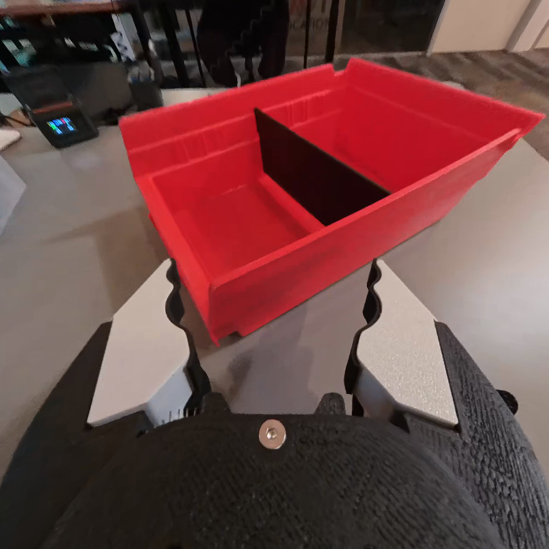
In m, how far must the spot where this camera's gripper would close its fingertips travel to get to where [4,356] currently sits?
0.241

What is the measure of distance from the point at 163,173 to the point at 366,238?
0.719ft

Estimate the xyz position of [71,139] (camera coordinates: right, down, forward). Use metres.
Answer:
(-0.343, -0.228, 0.389)

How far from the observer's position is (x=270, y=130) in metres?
0.248

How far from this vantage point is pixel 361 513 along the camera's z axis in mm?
40

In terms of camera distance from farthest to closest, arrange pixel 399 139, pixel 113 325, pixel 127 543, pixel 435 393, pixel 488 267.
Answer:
1. pixel 399 139
2. pixel 488 267
3. pixel 113 325
4. pixel 435 393
5. pixel 127 543

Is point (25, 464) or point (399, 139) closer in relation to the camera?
point (25, 464)

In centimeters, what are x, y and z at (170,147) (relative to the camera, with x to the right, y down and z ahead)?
(-10.7, -13.0, 23.6)

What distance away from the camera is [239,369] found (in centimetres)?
17.9

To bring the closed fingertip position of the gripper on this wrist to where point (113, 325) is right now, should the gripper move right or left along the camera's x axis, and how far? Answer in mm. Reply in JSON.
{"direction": "left", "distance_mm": 58}

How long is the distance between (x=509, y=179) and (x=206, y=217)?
394 mm

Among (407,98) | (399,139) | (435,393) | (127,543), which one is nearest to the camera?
(127,543)

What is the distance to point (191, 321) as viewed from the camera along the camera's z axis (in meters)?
0.204

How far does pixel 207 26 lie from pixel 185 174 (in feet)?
6.168

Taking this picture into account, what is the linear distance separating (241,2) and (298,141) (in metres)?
1.671

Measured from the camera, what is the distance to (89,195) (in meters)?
0.313

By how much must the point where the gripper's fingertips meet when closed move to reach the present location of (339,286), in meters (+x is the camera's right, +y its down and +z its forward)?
(0.062, 0.024, 0.064)

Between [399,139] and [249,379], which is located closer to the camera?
[249,379]

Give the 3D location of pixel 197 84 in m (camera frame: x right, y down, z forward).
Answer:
(-0.588, -1.446, 1.750)

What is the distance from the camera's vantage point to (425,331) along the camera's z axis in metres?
0.080

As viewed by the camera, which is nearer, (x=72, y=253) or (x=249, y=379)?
(x=249, y=379)

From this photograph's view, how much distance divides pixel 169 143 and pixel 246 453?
0.272m

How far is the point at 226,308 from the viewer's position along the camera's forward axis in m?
0.128

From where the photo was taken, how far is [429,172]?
0.254 metres

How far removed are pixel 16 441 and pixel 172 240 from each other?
0.565ft

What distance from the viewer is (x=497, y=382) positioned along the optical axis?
0.551ft

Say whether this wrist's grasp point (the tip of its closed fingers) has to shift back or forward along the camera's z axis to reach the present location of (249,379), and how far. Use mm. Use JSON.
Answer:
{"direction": "forward", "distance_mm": 22}
